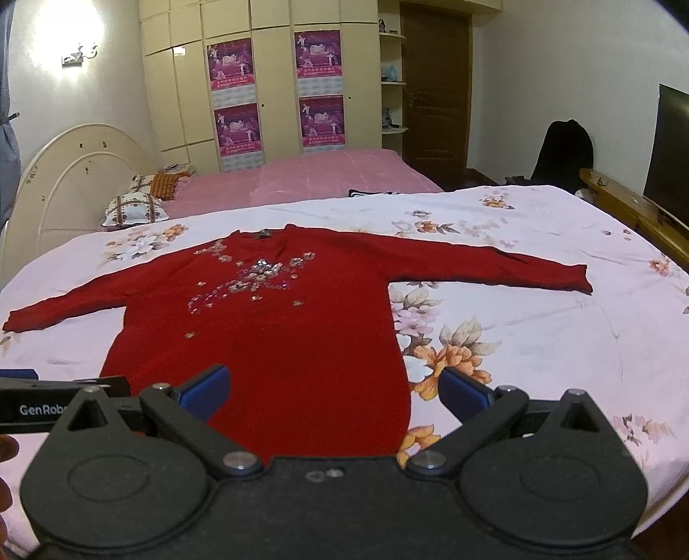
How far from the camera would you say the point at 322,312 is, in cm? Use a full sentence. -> The camera sees the point at 322,312 at a depth of 44.5 cm.
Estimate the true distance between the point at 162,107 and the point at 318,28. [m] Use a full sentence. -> The vector from the point at 162,107 to the point at 318,28 has a length of 1.514 m.
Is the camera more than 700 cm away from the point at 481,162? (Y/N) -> N
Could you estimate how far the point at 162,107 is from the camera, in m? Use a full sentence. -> The z-distance from the camera to the point at 162,107 is 2.191 m.
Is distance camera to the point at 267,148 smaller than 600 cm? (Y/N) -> Y
